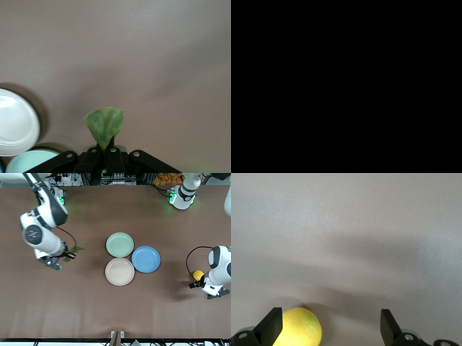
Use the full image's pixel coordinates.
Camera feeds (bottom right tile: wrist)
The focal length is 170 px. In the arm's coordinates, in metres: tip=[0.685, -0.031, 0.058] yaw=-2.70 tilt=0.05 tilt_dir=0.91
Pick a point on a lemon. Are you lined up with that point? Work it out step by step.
Lemon: at (296, 333)
Spot straight below the gripper: (335, 297)
Error right in the picture ≈ -0.039 m
Error up in the picture ≈ -0.022 m
Picture right, in the arm's axes = (cos(yaw), sin(yaw)) = (cos(-2.70), sin(-2.70)) = (-0.904, -0.427)
Picture up, in the arm's axes = (-sin(yaw), cos(yaw)) = (0.427, -0.904)
Move = error right × picture right + error up × picture up = -0.039 × (-0.904, -0.427) + (-0.022) × (0.427, -0.904) = (0.026, 0.037) m
Target = tip + move = (0.685, -0.031) + (0.026, 0.037) = (0.711, 0.006) m
Length of the move = √(0.026² + 0.037²) = 0.045 m
Lined up (within 0.02 m)? 0.045 ≥ 0.02, so no
